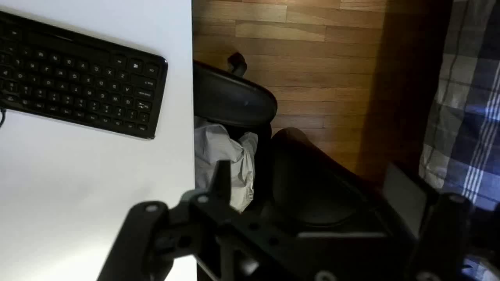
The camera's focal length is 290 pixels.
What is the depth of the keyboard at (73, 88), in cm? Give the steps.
Real size ≈ 13.5 cm
Edges: (67, 121), (85, 35)
Apparent size = √((85 - 67)² + (121 - 35)²) = 88 px
Distance from the camera = focal length · real size / apparent size = 290 · 13.5 / 88 = 44.5 cm
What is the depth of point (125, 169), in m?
0.51
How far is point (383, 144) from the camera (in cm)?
142.0
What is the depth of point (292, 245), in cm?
8.2
